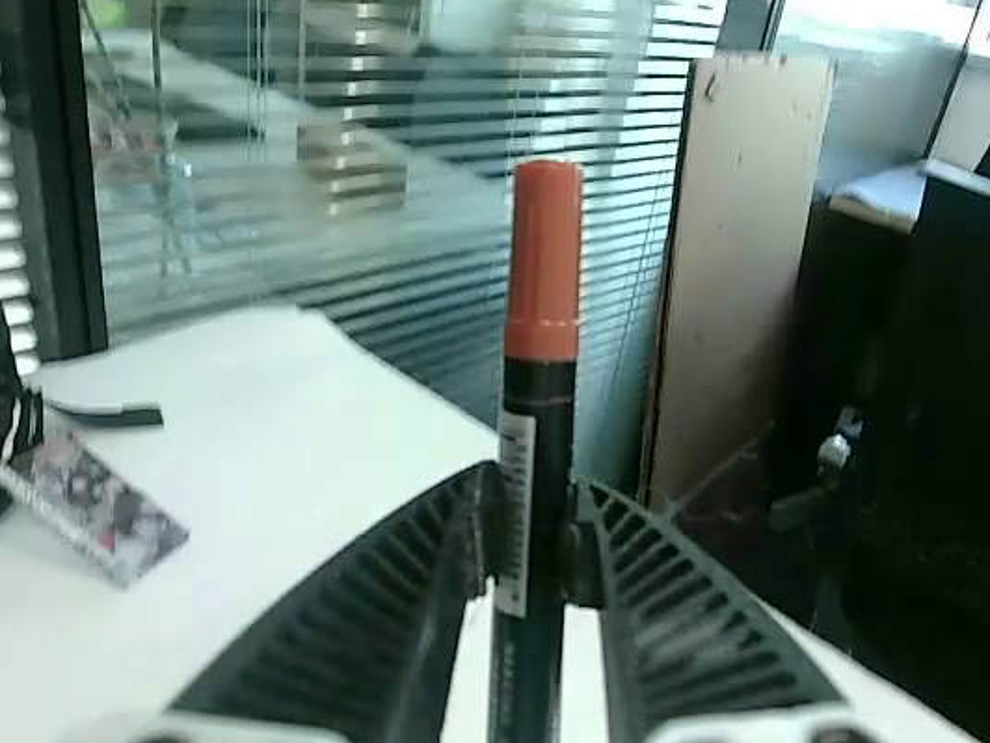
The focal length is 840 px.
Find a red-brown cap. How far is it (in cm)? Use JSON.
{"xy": [546, 224], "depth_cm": 12.5}
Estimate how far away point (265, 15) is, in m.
0.653
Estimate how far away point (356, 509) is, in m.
0.524
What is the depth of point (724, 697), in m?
0.087
